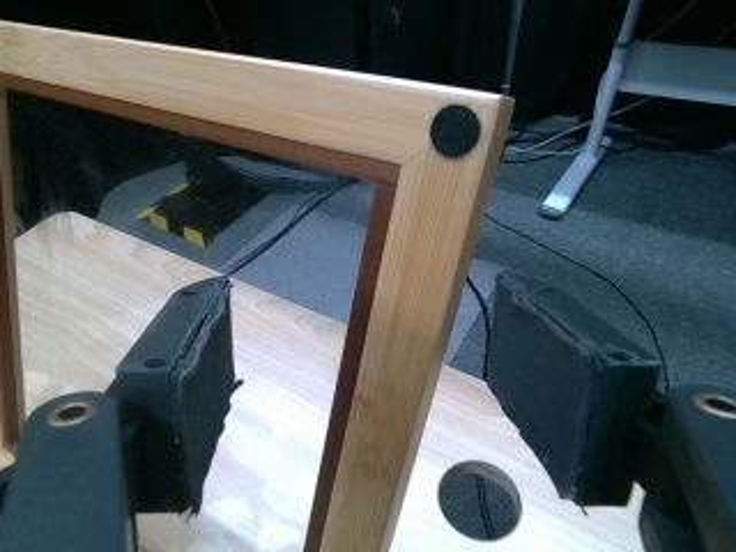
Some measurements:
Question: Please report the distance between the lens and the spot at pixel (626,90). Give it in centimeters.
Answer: Estimated at 158.0 centimeters.

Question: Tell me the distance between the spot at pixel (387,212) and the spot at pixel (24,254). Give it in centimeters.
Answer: Roughly 18.9 centimeters in a straight line.

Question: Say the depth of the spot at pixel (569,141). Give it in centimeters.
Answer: It's 185.7 centimeters away.

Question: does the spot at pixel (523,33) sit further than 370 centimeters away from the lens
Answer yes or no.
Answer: No.

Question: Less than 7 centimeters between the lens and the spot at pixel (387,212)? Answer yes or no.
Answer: No.

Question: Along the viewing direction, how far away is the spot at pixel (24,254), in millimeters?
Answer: Maybe 216 millimeters.

